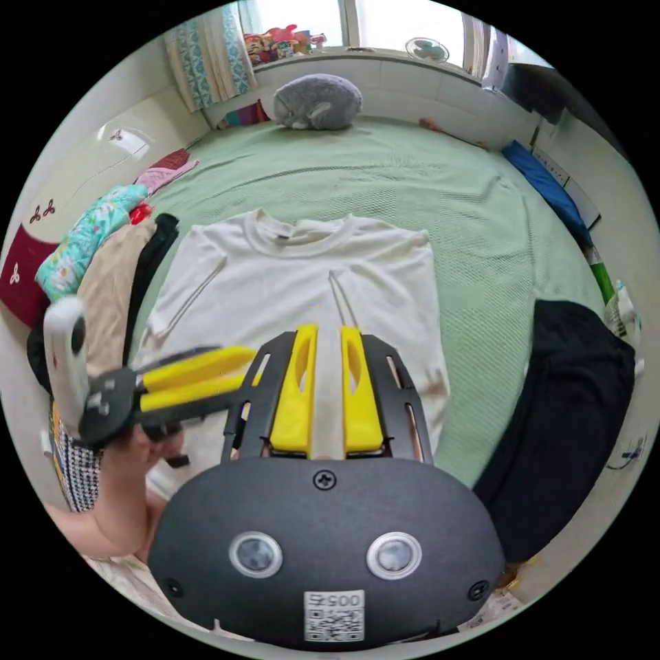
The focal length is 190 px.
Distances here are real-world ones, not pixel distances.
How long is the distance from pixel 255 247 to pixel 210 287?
9.5cm

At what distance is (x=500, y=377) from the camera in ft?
0.601

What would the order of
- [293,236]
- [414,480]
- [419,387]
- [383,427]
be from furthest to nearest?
[293,236]
[419,387]
[383,427]
[414,480]

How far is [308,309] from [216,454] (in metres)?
0.220

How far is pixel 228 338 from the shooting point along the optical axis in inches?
9.14

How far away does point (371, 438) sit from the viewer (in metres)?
0.061

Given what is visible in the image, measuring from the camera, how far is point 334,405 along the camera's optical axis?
197 mm

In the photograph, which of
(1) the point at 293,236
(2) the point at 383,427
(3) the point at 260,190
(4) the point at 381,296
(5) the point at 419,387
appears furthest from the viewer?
(3) the point at 260,190

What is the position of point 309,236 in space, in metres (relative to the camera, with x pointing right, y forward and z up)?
(-0.032, 0.262, 0.147)

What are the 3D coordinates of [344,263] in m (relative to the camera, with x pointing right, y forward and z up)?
(0.017, 0.253, 0.100)

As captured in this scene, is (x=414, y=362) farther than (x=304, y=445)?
Yes

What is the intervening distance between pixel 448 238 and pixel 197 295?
416mm

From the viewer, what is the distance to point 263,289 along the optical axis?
25.0cm

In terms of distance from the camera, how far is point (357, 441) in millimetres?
61

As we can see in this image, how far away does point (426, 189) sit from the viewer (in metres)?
0.314

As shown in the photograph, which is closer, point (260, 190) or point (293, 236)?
point (293, 236)

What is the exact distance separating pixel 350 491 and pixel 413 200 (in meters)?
0.425

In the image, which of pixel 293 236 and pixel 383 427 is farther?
pixel 293 236

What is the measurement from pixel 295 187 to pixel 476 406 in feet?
1.633

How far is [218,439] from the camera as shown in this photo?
0.195m

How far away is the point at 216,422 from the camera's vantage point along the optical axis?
202 mm

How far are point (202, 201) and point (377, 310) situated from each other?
0.523m

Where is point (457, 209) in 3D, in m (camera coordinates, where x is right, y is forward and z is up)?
(0.254, 0.289, 0.255)
